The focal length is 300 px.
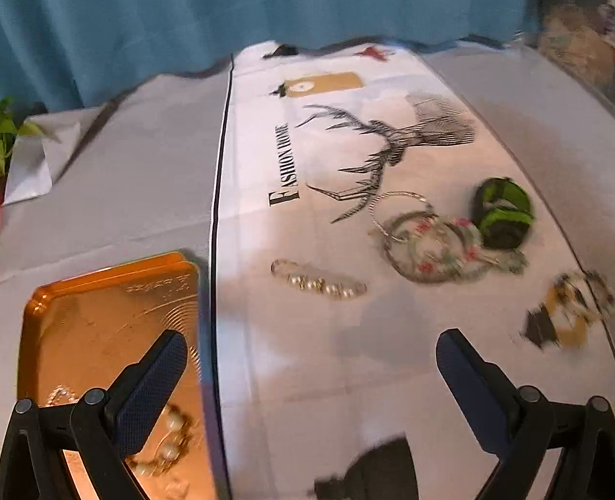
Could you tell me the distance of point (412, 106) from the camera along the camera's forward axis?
1.049 feet

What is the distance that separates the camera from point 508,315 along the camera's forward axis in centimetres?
17.7

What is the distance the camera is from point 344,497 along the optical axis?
5.29 inches

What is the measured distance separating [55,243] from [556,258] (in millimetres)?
560

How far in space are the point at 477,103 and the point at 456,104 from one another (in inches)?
1.38

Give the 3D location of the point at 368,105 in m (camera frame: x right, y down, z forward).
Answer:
(0.074, -0.176, 0.328)

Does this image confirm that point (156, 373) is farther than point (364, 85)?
No

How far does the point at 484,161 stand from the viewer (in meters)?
0.257

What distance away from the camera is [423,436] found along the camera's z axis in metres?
0.148

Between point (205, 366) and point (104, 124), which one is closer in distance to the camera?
point (205, 366)

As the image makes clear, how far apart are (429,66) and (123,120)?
0.534 metres

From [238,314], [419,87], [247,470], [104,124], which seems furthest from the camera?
[104,124]

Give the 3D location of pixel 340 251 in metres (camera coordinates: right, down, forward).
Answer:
(0.025, 0.001, 0.227)

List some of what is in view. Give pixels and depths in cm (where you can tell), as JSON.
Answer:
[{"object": "small beaded chain", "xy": [319, 284]}, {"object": "pearl bracelet", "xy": [166, 441]}, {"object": "orange tray", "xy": [92, 317], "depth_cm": 22.6}]

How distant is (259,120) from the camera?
342 millimetres

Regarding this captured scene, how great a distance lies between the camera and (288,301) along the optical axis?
0.212 m

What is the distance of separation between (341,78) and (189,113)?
230mm

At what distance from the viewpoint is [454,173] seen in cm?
25.3
